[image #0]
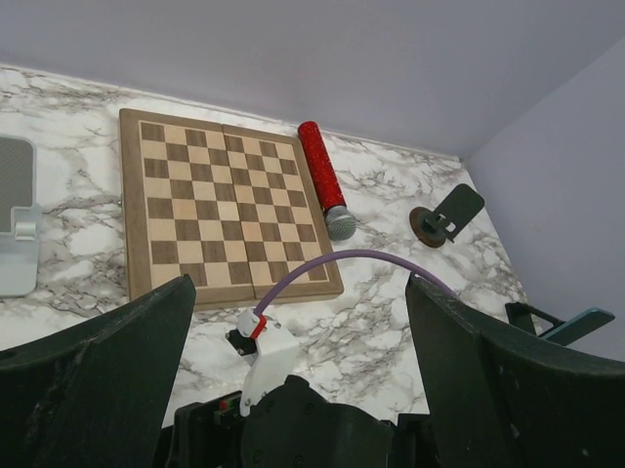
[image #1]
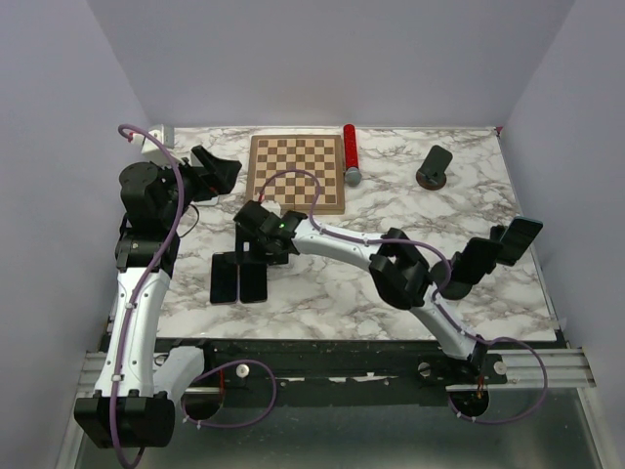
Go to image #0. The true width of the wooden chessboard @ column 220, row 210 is 11.5 inches.
